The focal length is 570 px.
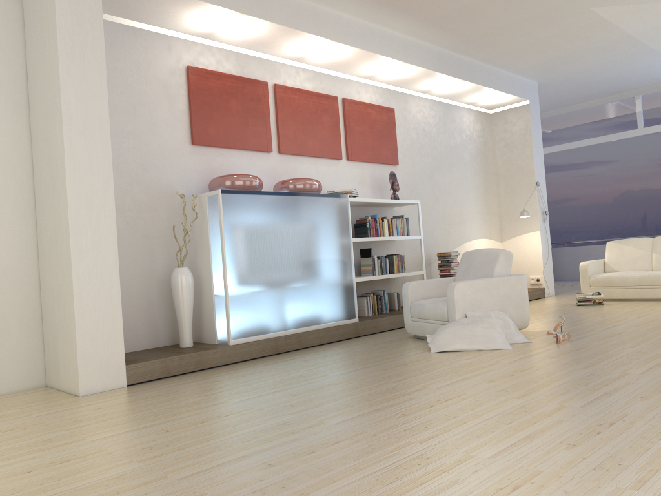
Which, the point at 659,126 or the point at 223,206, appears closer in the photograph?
the point at 223,206

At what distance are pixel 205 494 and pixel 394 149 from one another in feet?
20.8

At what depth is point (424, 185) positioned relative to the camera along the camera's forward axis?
27.5ft

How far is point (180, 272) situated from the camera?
202 inches

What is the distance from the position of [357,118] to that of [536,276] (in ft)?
13.7

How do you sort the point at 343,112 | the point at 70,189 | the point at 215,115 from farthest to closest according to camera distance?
1. the point at 343,112
2. the point at 215,115
3. the point at 70,189

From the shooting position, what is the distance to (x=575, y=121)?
490 inches

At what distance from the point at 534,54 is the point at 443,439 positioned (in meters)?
7.10

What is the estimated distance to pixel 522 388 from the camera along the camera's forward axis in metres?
3.43

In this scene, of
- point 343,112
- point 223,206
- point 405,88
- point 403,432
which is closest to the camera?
point 403,432

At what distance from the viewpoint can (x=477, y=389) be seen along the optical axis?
11.5 ft

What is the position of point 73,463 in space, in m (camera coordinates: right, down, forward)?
(-1.18, 0.99, 2.64)

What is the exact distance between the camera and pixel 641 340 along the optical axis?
4766 mm

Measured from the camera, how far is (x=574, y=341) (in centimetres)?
495

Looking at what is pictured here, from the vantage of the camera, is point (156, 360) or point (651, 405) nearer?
point (651, 405)

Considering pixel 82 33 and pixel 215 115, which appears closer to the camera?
pixel 82 33

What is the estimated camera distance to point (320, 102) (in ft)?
22.9

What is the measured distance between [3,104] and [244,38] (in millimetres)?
2457

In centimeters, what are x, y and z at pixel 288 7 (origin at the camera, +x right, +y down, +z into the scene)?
(-43, -244, 580)

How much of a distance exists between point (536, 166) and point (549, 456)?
7818 millimetres

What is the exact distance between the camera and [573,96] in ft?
35.1

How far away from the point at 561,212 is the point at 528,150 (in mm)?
6747

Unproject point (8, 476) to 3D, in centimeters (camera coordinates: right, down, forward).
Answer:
(-142, 101, 253)
